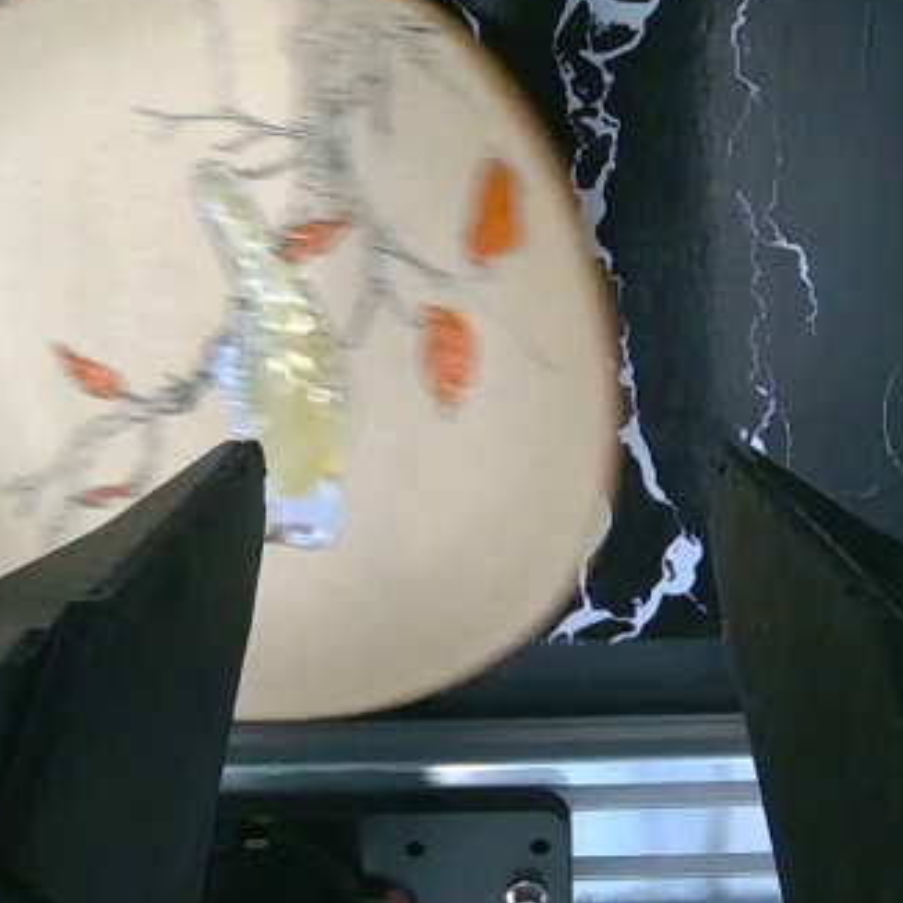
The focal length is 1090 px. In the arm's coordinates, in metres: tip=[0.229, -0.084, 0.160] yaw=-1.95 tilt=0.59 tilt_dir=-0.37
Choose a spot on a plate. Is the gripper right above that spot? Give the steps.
Plate: at (211, 189)
Where the gripper would land: (490, 240)
Error right in the picture ≈ -0.068 m
Error up in the picture ≈ 0.018 m
Picture right, in the arm's axes = (cos(yaw), sin(yaw)) = (cos(-1.95), sin(-1.95)) = (-0.370, -0.929)
Picture up, in the arm's axes = (-sin(yaw), cos(yaw)) = (0.929, -0.370)
Move = error right * picture right + error up * picture up = -0.068 * (-0.370, -0.929) + 0.018 * (0.929, -0.370) = (0.042, 0.057) m
Target = tip + move = (0.229, -0.084) + (0.042, 0.057) = (0.271, -0.027) m
Distance to move = sqrt(0.042^2 + 0.057^2) = 0.071 m
Lined up (within 0.02 m)? 0.071 >= 0.02, so no
